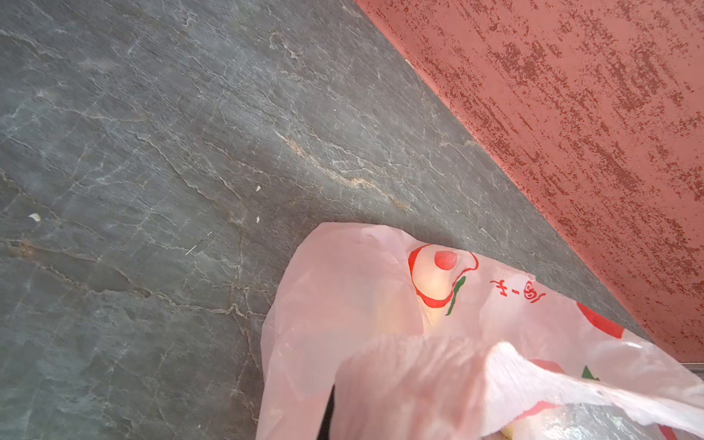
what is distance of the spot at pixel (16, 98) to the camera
~196 mm
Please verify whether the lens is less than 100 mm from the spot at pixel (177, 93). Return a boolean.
False
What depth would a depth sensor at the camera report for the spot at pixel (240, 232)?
~243 mm
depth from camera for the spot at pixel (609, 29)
~390 mm
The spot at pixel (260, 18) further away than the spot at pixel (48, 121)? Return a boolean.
True
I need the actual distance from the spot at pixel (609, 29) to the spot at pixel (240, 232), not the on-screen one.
~509 mm
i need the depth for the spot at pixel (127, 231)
~201 mm
